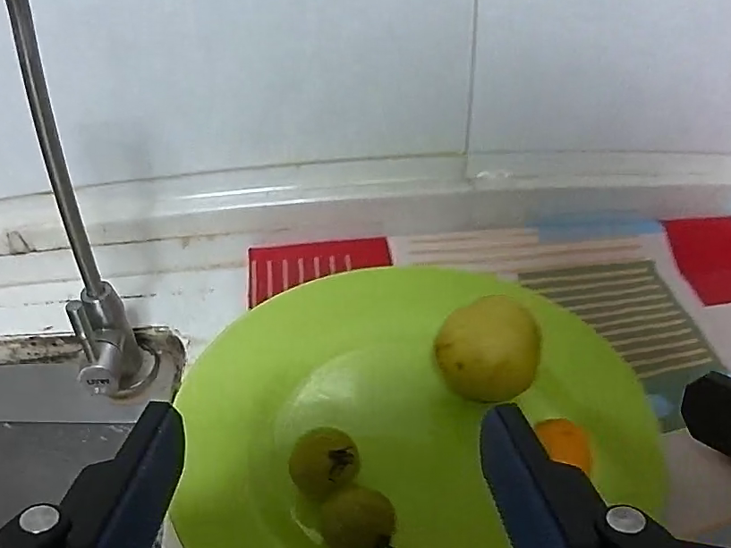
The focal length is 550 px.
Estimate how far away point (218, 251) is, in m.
0.347
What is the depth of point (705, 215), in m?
0.364
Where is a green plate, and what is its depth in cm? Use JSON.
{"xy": [340, 350], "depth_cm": 27.5}
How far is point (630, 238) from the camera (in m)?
0.347
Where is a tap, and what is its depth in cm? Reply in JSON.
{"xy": [116, 366], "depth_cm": 26.1}
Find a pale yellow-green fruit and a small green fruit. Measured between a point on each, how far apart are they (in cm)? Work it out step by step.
Pale yellow-green fruit: at (489, 342), depth ~ 23.0 cm
Small green fruit: at (326, 455), depth ~ 20.3 cm
Difference in the image plane ~ 8.1 cm
Depth difference = 23.0 - 20.3 = 2.7 cm
Straight-line distance = sqrt(difference in the image plane**2 + depth difference**2) = sqrt(8.1**2 + 2.7**2) = 8.5 cm
